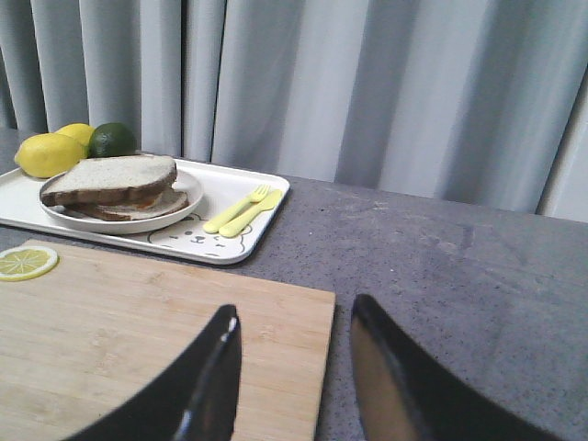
When point (294, 168) and point (569, 200) are compared by distance to the camera, the closer is point (569, 200).
Point (66, 186) appears at a camera distance of 0.54 m.
The nearer to the camera, of point (148, 386) and point (525, 136), is point (148, 386).
